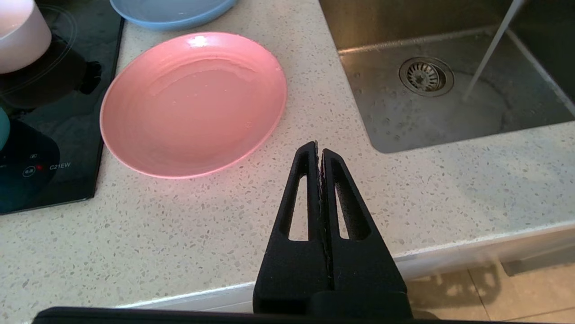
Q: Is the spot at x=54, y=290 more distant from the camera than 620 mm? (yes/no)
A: no
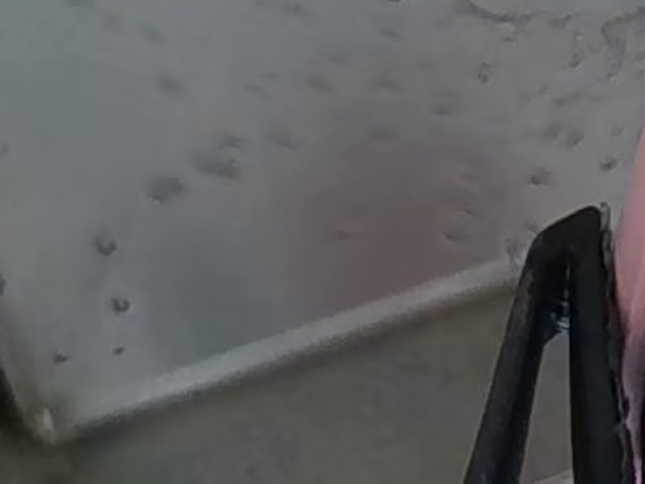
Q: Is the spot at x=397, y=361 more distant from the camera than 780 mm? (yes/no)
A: no
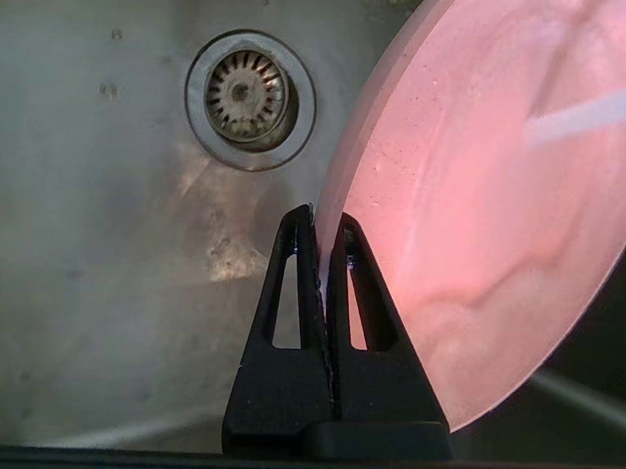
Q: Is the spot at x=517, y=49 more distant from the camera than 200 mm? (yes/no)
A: no
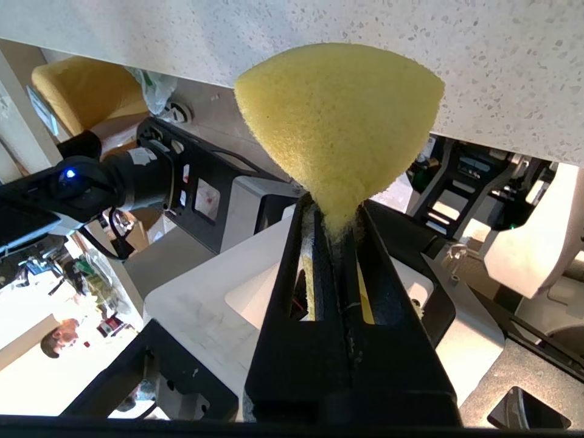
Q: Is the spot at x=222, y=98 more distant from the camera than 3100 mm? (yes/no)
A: no
